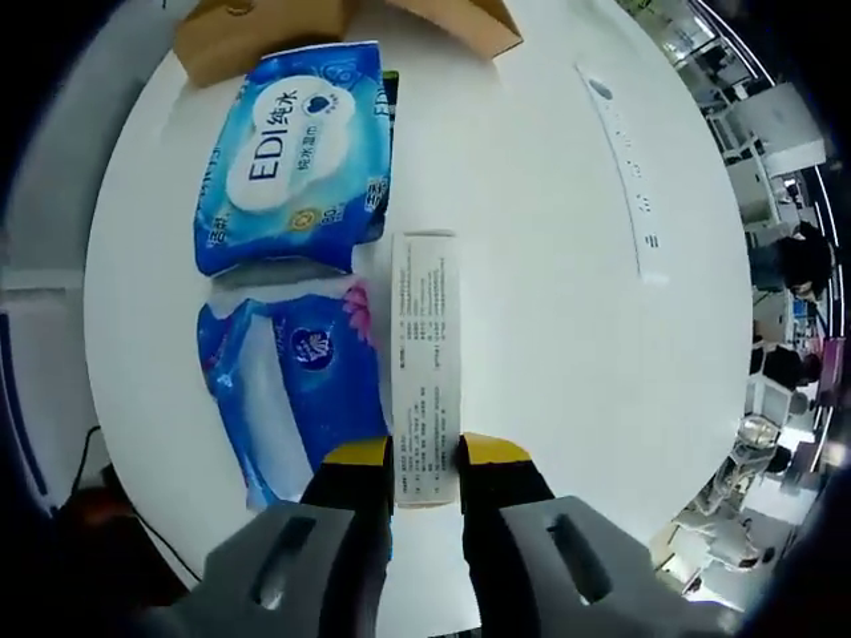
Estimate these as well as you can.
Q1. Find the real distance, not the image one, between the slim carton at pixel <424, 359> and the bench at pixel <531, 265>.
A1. I'd say 12.2 centimeters.

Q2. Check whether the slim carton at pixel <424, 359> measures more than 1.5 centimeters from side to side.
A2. Yes.

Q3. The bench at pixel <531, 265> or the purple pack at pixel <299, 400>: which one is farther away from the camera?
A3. Farther: the bench

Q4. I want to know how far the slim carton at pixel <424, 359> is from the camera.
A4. Around 10.6 centimeters.

